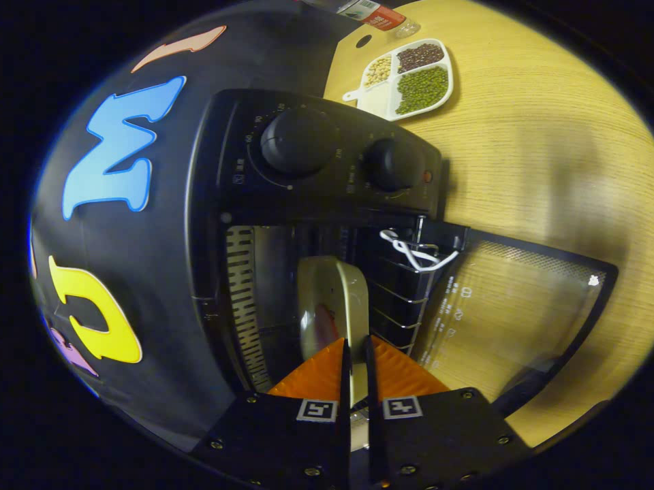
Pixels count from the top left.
(1) Could you estimate how far the point at column 399, row 181 is from the camera (inches)?
Solution: Approximately 4.7 inches.
(2) Does the point at column 343, row 387 lie beyond 2 inches of the camera?
Solution: Yes.
(3) Which is closer: the point at column 449, row 162, the point at column 372, row 137?
Solution: The point at column 372, row 137.
(4) Which would the camera see as farther away: the point at column 443, row 141 or the point at column 377, row 205?
Solution: The point at column 443, row 141.
(5) Please report the distance between the lens and the point at column 279, row 195. Use inches.
Solution: Approximately 4.2 inches.
(6) How far off is the point at column 343, row 387 from the point at column 443, row 141 (inches)?
Solution: Approximately 8.7 inches.
(7) Compute the norm of the vector from the point at column 377, row 205 to the point at column 279, row 195. Use inches.
Solution: Approximately 2.4 inches.
